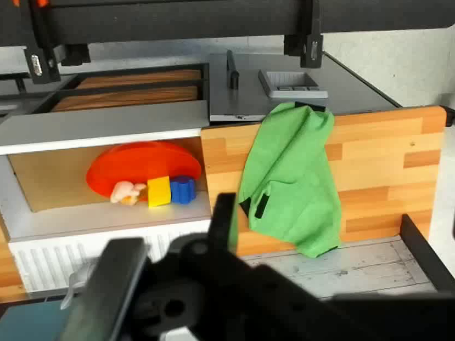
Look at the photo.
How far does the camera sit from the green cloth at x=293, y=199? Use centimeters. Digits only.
65.4
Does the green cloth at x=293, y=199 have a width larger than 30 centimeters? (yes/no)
No.
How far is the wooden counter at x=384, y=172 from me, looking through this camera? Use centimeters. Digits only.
66.9
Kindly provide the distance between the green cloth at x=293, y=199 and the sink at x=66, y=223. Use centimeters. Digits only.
39.2
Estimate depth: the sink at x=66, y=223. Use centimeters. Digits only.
68.9
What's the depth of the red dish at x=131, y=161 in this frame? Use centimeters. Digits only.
66.1
